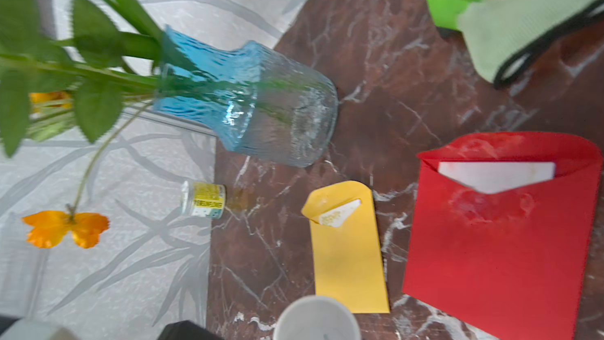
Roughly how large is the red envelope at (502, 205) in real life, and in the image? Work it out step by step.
Physical size ≈ 12.2 cm
Opposite edges: (482, 329), (515, 132)
Apparent size = √((515 − 482)² + (329 − 132)²) = 200 px
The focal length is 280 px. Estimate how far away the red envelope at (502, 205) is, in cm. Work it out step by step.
Depth = focal length × physical size ÷ apparent size = 280 × 12.2 ÷ 200 = 17.1 cm
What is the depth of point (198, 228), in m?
0.772
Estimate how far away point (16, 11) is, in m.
0.165
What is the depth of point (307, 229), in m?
0.374
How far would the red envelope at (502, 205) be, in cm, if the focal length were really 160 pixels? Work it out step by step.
Depth = focal length × physical size ÷ apparent size = 160 × 12.2 ÷ 200 = 9.8 cm
